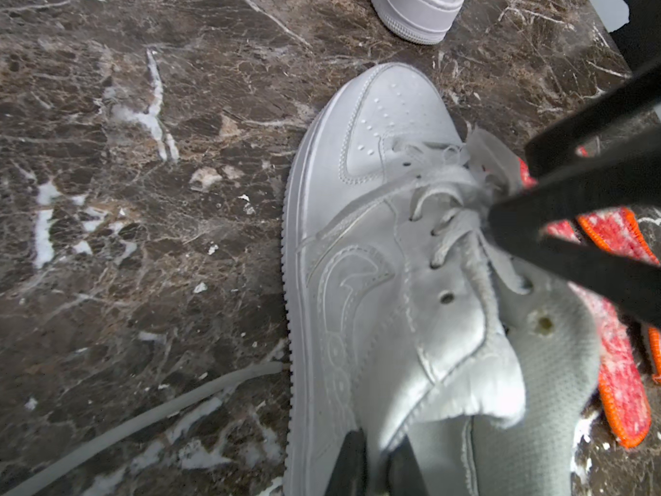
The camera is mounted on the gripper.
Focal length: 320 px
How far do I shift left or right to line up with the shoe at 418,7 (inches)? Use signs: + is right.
1.5

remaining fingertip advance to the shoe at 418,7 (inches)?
10.1

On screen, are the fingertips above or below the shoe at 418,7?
below

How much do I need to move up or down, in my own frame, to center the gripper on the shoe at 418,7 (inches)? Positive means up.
5.5

